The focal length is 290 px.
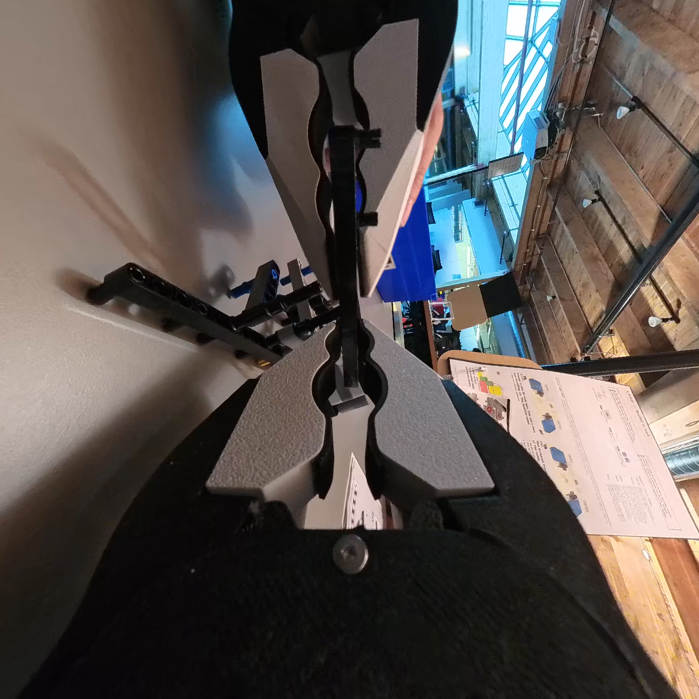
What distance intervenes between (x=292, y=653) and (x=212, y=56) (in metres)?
0.241

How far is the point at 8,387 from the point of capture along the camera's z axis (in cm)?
6.7

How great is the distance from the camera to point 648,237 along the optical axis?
3.356 metres

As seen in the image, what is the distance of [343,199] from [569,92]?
6531mm

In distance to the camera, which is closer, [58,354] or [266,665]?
[266,665]

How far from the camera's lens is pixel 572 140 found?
4.667m

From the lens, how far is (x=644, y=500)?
50.4cm

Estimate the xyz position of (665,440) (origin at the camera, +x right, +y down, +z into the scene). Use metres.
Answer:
(3.285, 0.949, 3.050)

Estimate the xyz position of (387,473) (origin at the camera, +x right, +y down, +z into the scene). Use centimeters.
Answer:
(0.9, 3.0, 7.0)

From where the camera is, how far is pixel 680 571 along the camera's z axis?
369.9 centimetres

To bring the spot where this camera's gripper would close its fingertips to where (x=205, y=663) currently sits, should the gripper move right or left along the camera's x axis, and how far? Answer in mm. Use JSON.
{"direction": "left", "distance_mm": 19}

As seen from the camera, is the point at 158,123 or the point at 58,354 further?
the point at 158,123

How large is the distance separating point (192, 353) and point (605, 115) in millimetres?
6250

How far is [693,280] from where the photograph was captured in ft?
9.754

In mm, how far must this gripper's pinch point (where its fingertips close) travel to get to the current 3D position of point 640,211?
5093

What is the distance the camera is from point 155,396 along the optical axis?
100 mm

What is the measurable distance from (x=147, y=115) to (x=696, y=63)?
469.1cm

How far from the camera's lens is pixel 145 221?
106 millimetres

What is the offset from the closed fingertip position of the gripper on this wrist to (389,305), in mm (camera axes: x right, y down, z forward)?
(93, -86, 524)

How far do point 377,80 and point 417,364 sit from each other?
111 millimetres

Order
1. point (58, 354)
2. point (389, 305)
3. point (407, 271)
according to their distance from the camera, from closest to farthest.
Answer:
1. point (58, 354)
2. point (407, 271)
3. point (389, 305)

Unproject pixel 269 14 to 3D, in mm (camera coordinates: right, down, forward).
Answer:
(-33, -136, 119)

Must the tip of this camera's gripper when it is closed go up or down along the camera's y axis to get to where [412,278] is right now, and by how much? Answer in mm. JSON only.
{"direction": "up", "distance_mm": 107}

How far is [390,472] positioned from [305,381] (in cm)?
3.9

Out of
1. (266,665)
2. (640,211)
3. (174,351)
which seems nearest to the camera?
(266,665)

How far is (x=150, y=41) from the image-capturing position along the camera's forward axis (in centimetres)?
12.0

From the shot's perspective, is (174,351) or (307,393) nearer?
(307,393)
